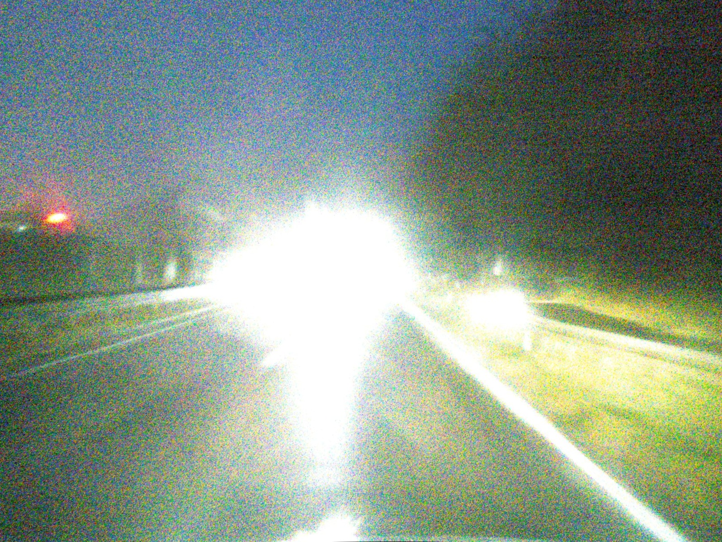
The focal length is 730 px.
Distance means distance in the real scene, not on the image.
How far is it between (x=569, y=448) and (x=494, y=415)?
1.34m

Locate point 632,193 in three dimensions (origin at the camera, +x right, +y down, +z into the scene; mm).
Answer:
(7117, -1942, 18794)

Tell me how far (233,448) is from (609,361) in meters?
5.76

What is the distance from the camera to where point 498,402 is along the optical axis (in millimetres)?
8787

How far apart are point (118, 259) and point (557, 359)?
1400 centimetres

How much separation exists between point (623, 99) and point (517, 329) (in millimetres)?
6090

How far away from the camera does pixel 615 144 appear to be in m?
21.4

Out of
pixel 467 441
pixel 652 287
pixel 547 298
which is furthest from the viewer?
pixel 547 298

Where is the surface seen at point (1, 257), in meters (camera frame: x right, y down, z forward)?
(-6.93, -0.24, 14.37)

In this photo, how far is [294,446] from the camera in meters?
6.59

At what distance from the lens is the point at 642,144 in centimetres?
1830

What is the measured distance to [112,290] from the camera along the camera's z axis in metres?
20.8

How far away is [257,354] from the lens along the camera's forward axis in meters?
12.7

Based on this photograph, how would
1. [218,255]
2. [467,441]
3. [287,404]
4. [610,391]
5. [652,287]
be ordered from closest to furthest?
[467,441] → [287,404] → [610,391] → [652,287] → [218,255]

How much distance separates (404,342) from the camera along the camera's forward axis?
51.7ft

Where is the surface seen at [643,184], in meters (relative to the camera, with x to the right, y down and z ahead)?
(7.21, -2.10, 18.34)

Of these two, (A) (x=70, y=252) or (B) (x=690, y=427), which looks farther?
(A) (x=70, y=252)

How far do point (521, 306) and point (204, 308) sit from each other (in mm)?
13709

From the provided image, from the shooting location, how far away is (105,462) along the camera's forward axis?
5859 mm

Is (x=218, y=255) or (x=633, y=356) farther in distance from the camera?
(x=218, y=255)

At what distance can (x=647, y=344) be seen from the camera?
349 inches

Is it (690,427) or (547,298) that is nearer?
(690,427)

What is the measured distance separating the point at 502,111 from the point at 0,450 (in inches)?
1011
